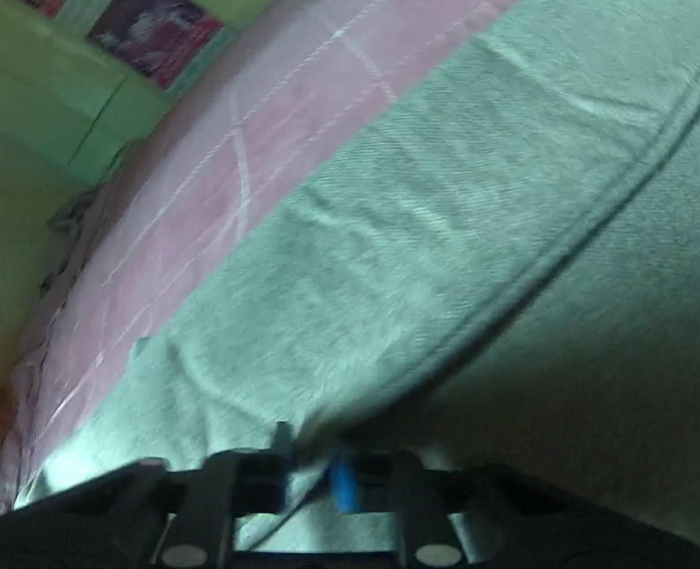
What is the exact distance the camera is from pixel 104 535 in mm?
52

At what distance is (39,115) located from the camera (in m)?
1.460

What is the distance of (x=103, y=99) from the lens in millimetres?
1536

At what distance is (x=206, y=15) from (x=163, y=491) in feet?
6.205

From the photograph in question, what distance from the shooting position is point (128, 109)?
1597 mm

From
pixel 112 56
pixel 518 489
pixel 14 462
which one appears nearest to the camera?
pixel 518 489

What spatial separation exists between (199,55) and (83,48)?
0.514 meters

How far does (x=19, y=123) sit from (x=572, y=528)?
2.201m

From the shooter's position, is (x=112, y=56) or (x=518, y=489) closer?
(x=518, y=489)

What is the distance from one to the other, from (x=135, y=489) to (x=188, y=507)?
1.5 centimetres

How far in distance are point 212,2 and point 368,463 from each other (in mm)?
1887

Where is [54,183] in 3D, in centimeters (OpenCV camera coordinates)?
(-136.2, -52.2, 165.9)

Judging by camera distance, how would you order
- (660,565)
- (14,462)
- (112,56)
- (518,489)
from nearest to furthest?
1. (660,565)
2. (518,489)
3. (14,462)
4. (112,56)

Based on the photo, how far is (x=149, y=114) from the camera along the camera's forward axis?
1.644m

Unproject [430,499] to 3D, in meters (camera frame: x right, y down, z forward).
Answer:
(0.016, 0.040, 0.073)

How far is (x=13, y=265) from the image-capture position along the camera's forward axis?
3.998 ft

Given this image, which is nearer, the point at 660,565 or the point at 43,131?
the point at 660,565

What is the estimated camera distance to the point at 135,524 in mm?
61

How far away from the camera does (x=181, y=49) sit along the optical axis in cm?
152.4

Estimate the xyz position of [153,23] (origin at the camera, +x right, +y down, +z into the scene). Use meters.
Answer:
(-0.772, -1.106, 1.419)

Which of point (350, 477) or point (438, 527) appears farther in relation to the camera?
point (350, 477)

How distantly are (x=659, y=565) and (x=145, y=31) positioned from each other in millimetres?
1975

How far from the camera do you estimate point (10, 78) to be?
130.9 centimetres
